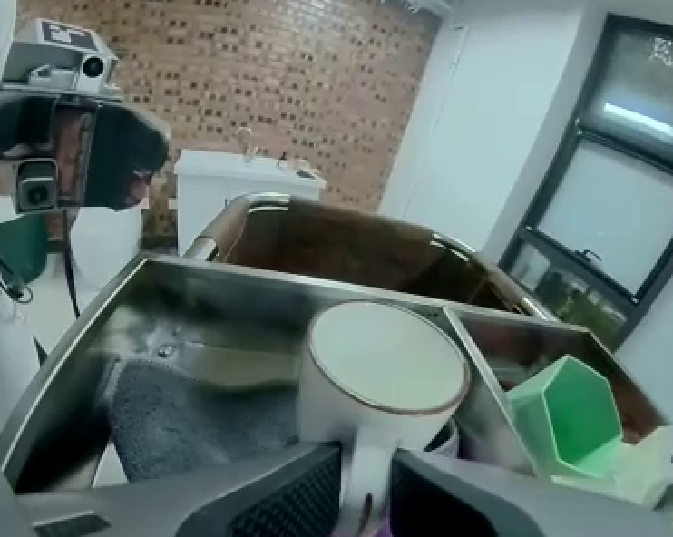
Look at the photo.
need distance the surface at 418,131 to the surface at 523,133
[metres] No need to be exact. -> 1.2 m
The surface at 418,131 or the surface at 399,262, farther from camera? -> The surface at 418,131
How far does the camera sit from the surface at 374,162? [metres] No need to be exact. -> 2.7 m
